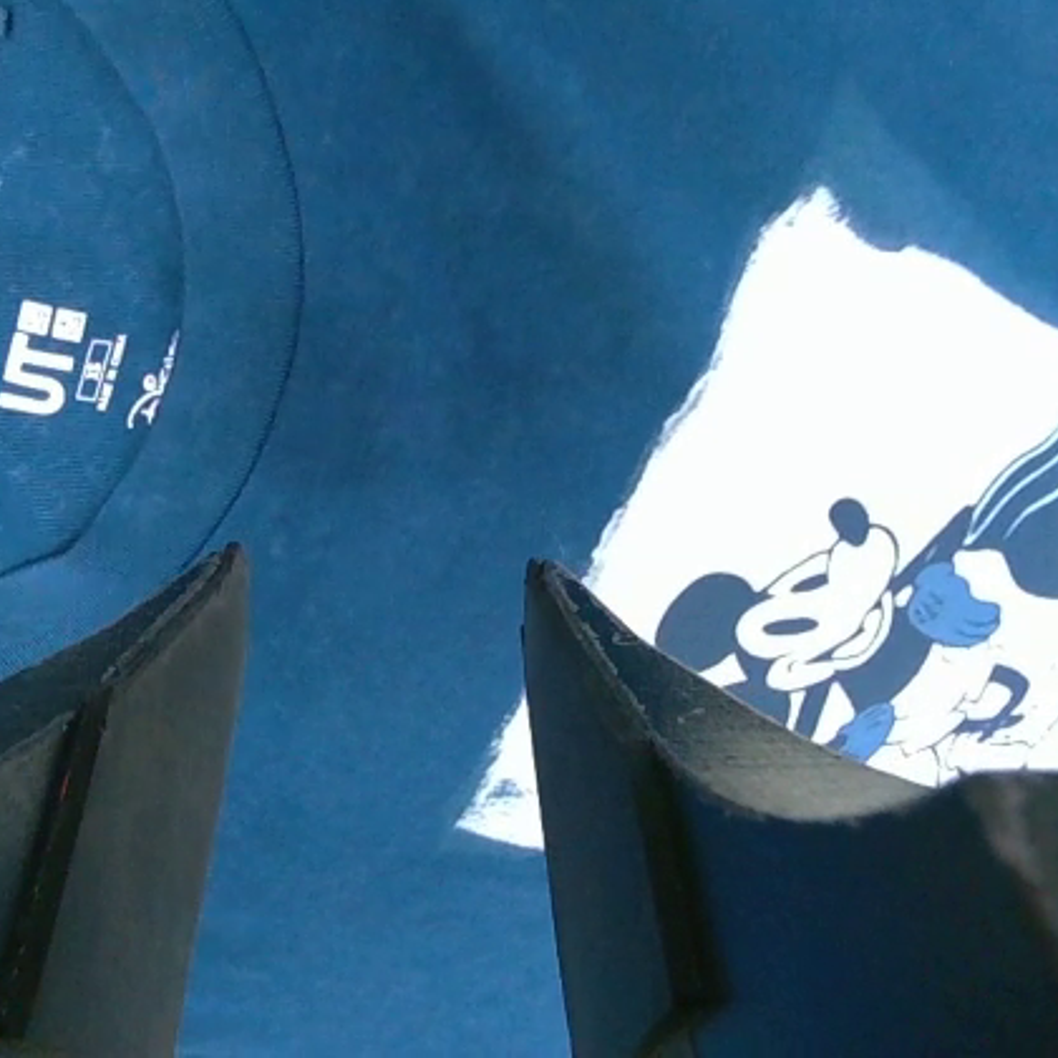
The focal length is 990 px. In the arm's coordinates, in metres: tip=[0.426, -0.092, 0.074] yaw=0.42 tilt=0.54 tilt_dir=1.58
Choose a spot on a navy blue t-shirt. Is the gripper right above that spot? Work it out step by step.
Navy blue t-shirt: at (719, 238)
Where the gripper would land: (329, 438)
Gap right in the picture ≈ 0.081 m
Gap up in the picture ≈ 0.038 m
Picture right, in the arm's axes = (cos(yaw), sin(yaw)) = (cos(0.42), sin(0.42)) = (0.913, 0.408)
Picture up, in the arm's axes = (-sin(yaw), cos(yaw)) = (-0.408, 0.913)
Move = gap right × picture right + gap up × picture up = 0.081 × (0.913, 0.408) + 0.038 × (-0.408, 0.913) = (0.058, 0.068) m
New position = tip + move = (0.426, -0.092) + (0.058, 0.068) = (0.484, -0.024) m
Length of the move = √(0.058² + 0.068²) = 0.089 m
Lined up (within 0.02 m)? 0.089 ≥ 0.02, so no
